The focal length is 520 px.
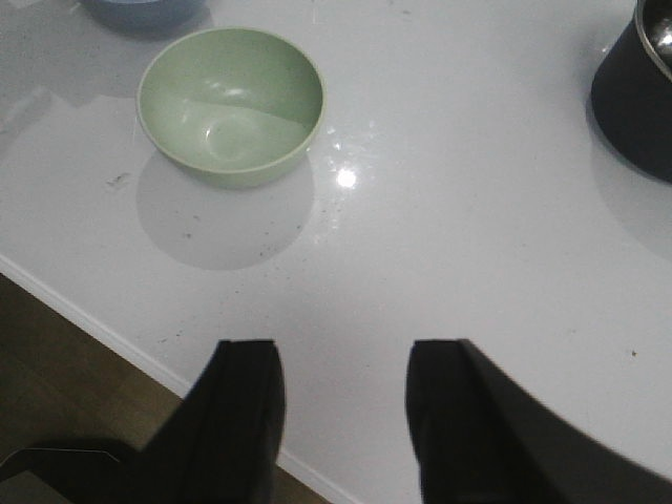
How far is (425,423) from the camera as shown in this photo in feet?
0.304

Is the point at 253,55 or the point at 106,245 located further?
the point at 253,55

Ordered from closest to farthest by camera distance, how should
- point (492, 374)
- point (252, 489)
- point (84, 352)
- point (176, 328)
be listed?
point (252, 489) < point (492, 374) < point (176, 328) < point (84, 352)

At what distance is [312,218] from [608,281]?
0.752 ft

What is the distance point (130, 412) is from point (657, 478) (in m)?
1.098

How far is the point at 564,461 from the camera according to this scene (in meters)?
0.072

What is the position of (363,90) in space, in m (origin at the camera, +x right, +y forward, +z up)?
(0.028, 0.458, 0.132)

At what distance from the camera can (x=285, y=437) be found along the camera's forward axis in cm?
33.1

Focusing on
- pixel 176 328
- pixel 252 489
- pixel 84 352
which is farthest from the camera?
pixel 84 352

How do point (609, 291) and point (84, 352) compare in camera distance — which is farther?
point (84, 352)

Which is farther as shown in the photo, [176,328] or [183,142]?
[183,142]

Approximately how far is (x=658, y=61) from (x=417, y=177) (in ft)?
0.622

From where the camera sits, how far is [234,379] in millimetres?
97

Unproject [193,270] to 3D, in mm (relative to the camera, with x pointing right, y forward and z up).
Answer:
(-101, 375, -22)

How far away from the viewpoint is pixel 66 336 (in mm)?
1083

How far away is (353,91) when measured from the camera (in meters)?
0.456

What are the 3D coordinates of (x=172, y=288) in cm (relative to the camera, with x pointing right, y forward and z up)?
(-11.4, 36.9, -3.4)

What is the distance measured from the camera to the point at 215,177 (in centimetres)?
36.1

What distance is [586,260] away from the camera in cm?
40.0

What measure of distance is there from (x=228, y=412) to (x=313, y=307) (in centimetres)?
28.1

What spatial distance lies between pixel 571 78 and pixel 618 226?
0.153 meters

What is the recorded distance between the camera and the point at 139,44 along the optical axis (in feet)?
1.517

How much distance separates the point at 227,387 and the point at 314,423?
258 millimetres
